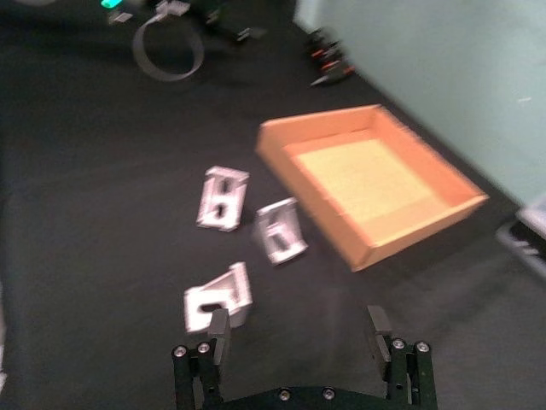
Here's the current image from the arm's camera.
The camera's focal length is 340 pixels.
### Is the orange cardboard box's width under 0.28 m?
yes

